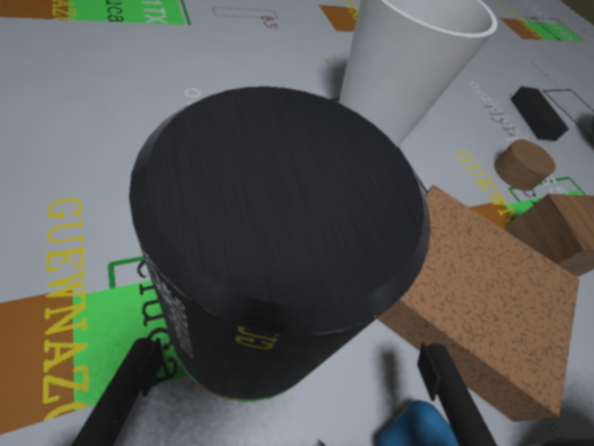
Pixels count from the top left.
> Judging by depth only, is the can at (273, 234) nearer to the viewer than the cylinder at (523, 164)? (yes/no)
Yes
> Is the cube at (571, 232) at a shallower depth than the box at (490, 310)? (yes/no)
No
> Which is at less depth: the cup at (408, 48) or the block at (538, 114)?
The cup
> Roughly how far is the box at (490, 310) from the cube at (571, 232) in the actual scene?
8.2 cm
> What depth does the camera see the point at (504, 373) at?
15.2 cm
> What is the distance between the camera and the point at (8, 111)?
21.1 cm
